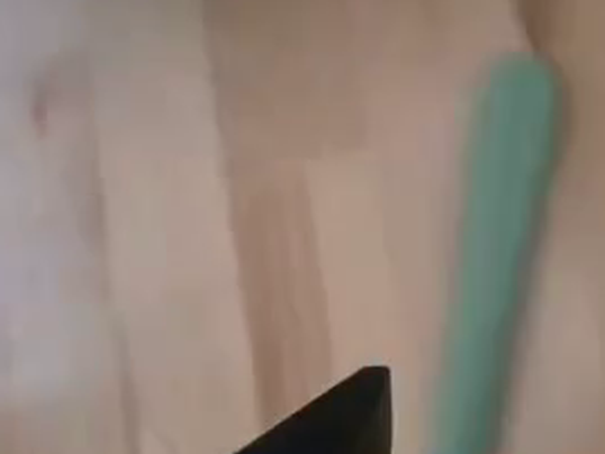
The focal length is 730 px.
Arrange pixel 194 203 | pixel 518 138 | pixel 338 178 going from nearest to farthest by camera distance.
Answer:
pixel 518 138 → pixel 338 178 → pixel 194 203

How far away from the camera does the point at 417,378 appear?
0.172m

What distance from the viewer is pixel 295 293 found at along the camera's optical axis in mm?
198

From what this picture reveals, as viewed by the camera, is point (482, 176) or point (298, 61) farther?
point (298, 61)

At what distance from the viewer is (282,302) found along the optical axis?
200 millimetres

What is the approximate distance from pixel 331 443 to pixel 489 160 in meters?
0.109

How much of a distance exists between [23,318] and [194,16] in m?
0.113

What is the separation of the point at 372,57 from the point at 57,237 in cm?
12.4

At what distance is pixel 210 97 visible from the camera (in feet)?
0.756

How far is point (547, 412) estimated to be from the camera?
0.499ft

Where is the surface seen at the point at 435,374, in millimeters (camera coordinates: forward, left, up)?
(170, -31, -35)

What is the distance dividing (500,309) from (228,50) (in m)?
0.118

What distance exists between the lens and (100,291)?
242 mm

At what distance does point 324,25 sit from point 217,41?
0.128 ft

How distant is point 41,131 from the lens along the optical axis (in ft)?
0.898

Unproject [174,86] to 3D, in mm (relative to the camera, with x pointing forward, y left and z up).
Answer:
(240, 37, 43)

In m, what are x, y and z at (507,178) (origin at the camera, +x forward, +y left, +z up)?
(0.168, -0.048, 0.012)

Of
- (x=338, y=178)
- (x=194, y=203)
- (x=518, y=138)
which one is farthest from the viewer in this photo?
(x=194, y=203)

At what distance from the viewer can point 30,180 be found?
0.273 metres

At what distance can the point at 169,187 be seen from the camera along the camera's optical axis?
23.3 cm

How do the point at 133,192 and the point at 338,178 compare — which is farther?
the point at 133,192

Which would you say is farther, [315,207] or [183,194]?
[183,194]

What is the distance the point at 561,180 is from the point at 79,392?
16.0cm
